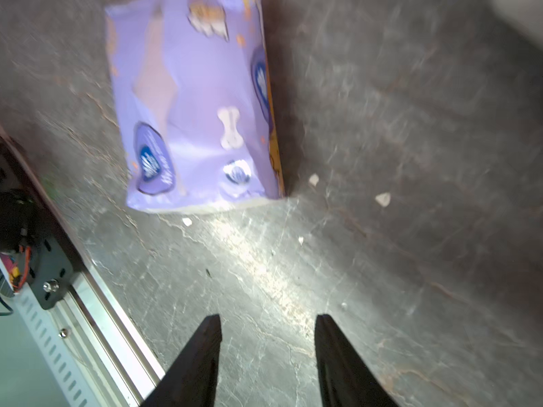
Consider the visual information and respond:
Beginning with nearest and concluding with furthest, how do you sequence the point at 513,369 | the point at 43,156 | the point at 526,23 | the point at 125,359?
the point at 526,23 → the point at 513,369 → the point at 125,359 → the point at 43,156

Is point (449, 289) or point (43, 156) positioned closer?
point (449, 289)

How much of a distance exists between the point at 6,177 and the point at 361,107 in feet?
1.302

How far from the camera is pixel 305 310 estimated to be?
175 mm

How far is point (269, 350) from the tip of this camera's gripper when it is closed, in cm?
10.6

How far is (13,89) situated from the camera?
0.271 metres

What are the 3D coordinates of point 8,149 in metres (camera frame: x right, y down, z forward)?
(-0.326, -0.062, 0.271)

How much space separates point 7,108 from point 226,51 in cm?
34.2

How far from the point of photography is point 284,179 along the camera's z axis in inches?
6.97

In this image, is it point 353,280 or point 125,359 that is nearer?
point 353,280

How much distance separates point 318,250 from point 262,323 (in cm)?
7.3

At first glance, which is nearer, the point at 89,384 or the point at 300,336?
the point at 300,336

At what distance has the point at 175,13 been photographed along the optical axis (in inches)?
5.06

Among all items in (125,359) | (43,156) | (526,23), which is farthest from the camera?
(43,156)

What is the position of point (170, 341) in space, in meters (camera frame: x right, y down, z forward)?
(-0.093, 0.119, 0.210)

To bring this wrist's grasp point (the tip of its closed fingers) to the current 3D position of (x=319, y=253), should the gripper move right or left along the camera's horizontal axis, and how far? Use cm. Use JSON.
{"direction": "right", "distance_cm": 3.8}

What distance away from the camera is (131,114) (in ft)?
0.483

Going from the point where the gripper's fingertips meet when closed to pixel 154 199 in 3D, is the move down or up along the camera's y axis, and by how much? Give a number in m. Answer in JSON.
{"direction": "up", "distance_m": 0.051}

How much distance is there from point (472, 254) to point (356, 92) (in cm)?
12.2

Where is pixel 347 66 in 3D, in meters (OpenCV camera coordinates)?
(0.053, -0.091, 0.163)

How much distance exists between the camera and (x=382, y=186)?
15.9 centimetres

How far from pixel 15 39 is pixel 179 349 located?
39.6 cm

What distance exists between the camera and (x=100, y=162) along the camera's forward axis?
231 millimetres

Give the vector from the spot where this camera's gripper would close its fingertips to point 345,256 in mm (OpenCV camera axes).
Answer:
(55, -13, 70)

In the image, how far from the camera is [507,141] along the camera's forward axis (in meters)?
0.140

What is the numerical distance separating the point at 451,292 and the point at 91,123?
34.3 centimetres

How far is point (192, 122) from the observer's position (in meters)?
0.130
